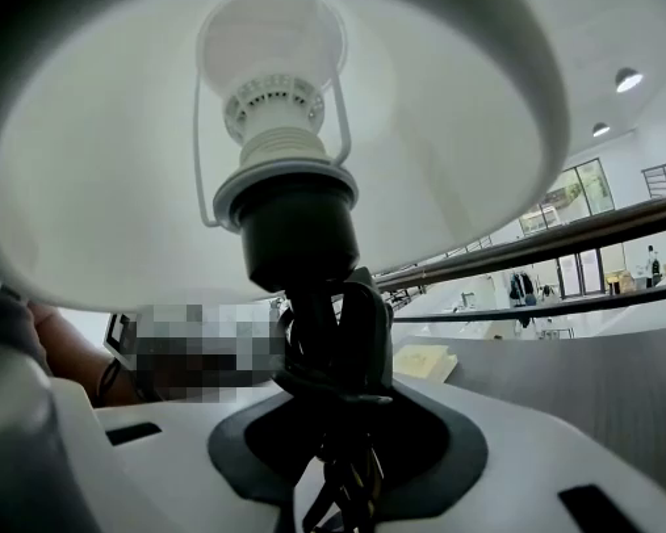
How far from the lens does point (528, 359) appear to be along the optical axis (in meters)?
0.33

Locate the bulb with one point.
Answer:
(267,55)

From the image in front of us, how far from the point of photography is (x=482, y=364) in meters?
0.41

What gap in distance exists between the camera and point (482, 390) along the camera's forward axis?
0.33 metres

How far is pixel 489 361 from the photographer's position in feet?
1.34

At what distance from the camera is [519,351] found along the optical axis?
377 millimetres

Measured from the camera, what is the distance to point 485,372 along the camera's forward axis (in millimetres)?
381
